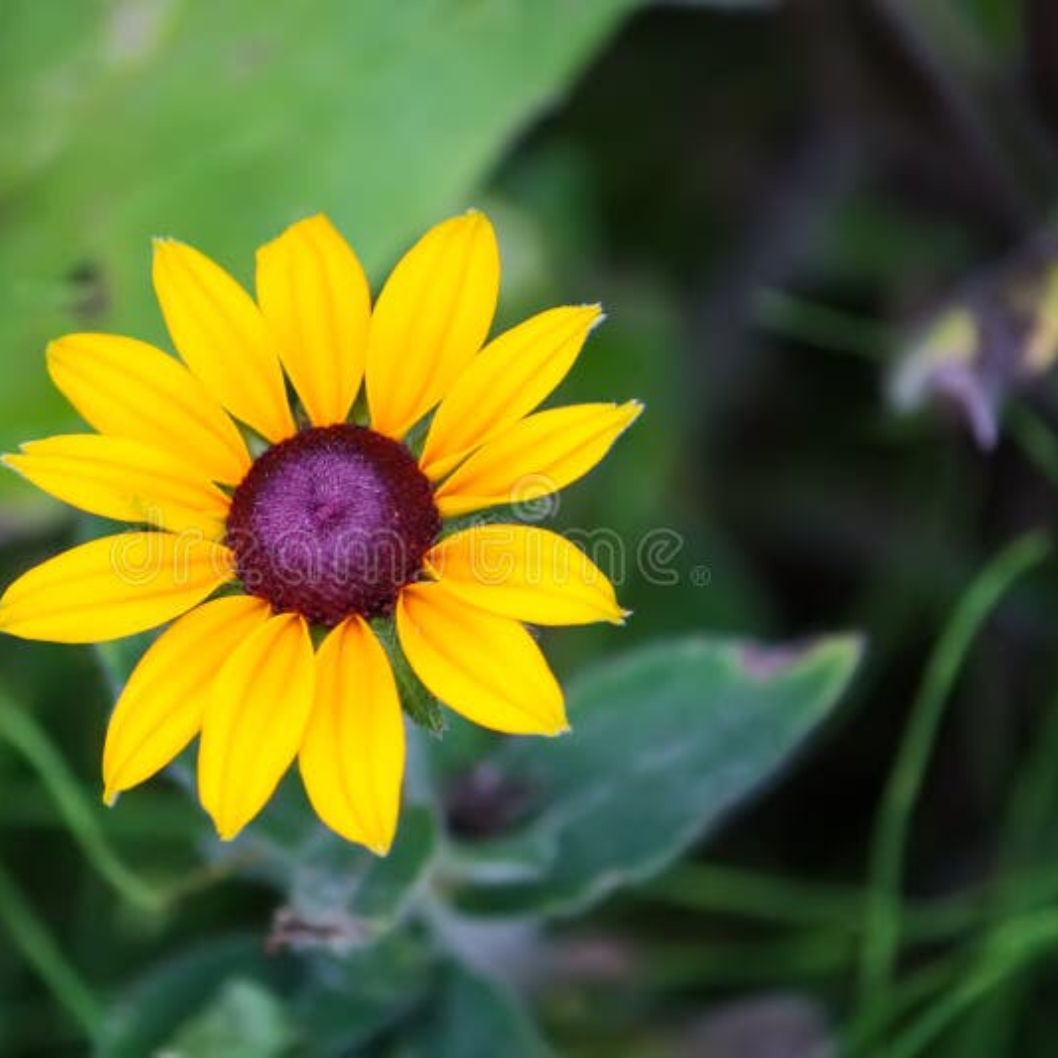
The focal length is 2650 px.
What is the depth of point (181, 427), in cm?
23.2
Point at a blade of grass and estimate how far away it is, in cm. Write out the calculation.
Location: (918, 761)
Opposite edges: (862, 1003), (1013, 542)
Size in pixels = √((1013 − 862)² + (1003 − 542)²) = 485 px
Actual size ≈ 5.6 cm
Depth = focal length × actual size / size in pixels = 2650 × 5.6 / 485 = 30.6 cm
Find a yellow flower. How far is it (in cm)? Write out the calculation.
Location: (320, 517)
Opposite edges: (112, 796), (493, 231)
Size in pixels = √((493 − 112)² + (796 − 231)²) = 681 px
Actual size ≈ 5.9 cm
Depth = focal length × actual size / size in pixels = 2650 × 5.9 / 681 = 23.0 cm
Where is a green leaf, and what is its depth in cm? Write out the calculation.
Location: (652, 763)
Opposite edges: (465, 898), (850, 636)
Size in pixels = √((850 − 465)² + (898 − 636)²) = 466 px
Actual size ≈ 4.7 cm
Depth = focal length × actual size / size in pixels = 2650 × 4.7 / 466 = 26.7 cm
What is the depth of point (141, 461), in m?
0.23
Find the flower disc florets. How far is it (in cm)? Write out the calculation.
Location: (332, 523)
Opposite edges: (237, 560), (431, 485)
Size in pixels = √((431 − 237)² + (560 − 485)²) = 208 px
Actual size ≈ 1.8 cm
Depth = focal length × actual size / size in pixels = 2650 × 1.8 / 208 = 22.9 cm
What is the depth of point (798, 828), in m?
0.34
